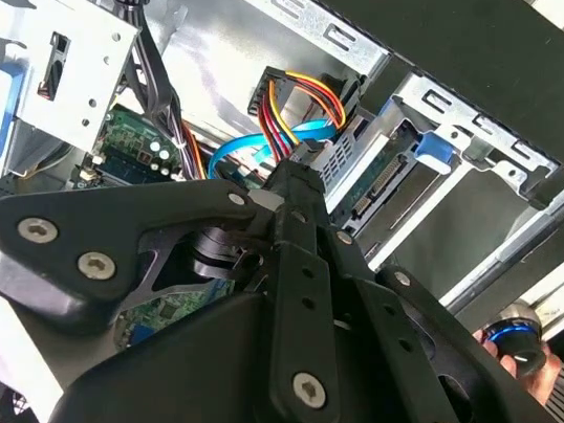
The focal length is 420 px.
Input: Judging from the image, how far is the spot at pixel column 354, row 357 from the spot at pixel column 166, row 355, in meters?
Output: 0.040 m.
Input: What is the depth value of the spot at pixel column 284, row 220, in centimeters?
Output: 11.3 cm.
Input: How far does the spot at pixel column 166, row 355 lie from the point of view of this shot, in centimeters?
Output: 6.5 cm.
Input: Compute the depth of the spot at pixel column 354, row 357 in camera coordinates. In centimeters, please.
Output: 8.5 cm.
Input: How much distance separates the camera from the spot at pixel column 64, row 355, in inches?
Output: 2.5 in.
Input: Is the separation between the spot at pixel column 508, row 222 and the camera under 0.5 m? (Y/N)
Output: Y.
